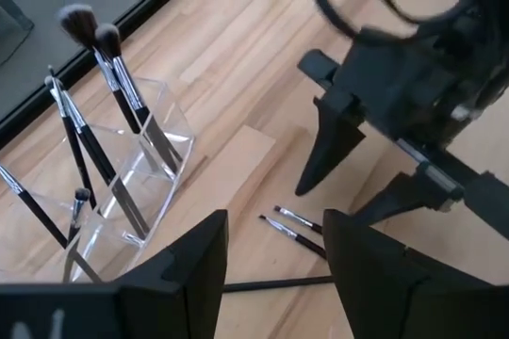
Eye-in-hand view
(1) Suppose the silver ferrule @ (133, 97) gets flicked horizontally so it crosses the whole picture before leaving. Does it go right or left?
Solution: right
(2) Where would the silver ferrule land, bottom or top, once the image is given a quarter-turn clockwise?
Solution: top
